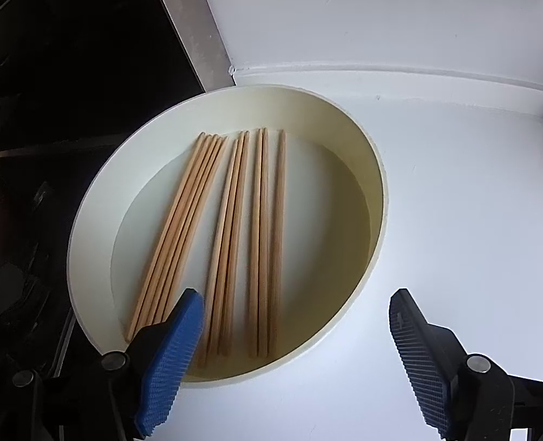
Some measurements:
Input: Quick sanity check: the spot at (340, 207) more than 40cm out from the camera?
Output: No
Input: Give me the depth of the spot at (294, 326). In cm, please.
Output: It's roughly 24.7cm from the lens.
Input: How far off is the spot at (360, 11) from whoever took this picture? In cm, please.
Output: The depth is 30.6cm.
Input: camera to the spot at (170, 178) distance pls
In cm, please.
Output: The camera is 36.2cm from the spot at (170, 178).
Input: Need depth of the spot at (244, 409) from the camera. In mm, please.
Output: Approximately 243mm.
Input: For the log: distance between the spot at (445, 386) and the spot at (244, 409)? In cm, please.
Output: I'd say 22.3cm.
